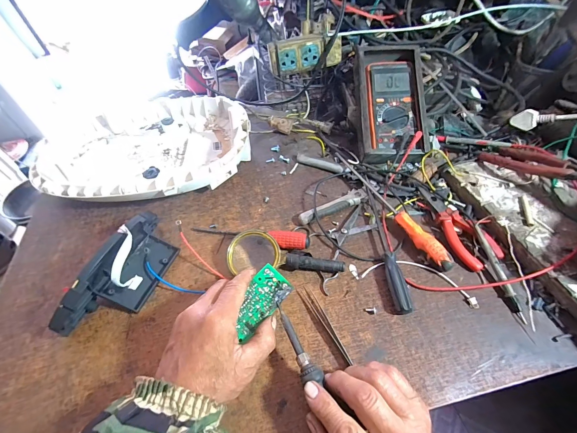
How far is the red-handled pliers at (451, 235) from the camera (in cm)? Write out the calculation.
Opposite edges: (416, 186), (503, 256)
Actual size across the view ≈ 15.8 cm
Size in the image = sqrt((503 - 416)^2 + (256 - 186)^2) = 112 px
Focal length ≈ 290 px
Distance from the camera = focal length * actual size / size in the image = 290 * 15.8 / 112 = 40.9 cm
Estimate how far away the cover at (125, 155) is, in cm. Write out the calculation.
Opposite edges: (28, 172), (249, 134)
Actual size across the view ≈ 39.9 cm
Size in the image = sqrt((249 - 28)^2 + (172 - 134)^2) = 224 px
Distance from the camera = focal length * actual size / size in the image = 290 * 39.9 / 224 = 51.7 cm
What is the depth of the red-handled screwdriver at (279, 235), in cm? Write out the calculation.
Opposite edges: (192, 230), (306, 233)
Actual size across the view ≈ 16.0 cm
Size in the image = sqrt((306 - 192)^2 + (233 - 230)^2) = 114 px
Distance from the camera = focal length * actual size / size in the image = 290 * 16.0 / 114 = 40.7 cm
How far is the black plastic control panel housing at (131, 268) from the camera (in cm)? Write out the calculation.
Opposite edges: (156, 215), (62, 336)
Actual size across the view ≈ 18.4 cm
Size in the image = sqrt((156 - 62)^2 + (336 - 215)^2) = 153 px
Distance from the camera = focal length * actual size / size in the image = 290 * 18.4 / 153 = 34.9 cm
